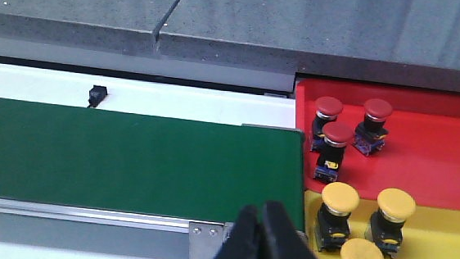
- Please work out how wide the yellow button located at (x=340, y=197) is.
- 3.7 cm
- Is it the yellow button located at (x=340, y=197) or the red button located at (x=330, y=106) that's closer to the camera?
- The yellow button
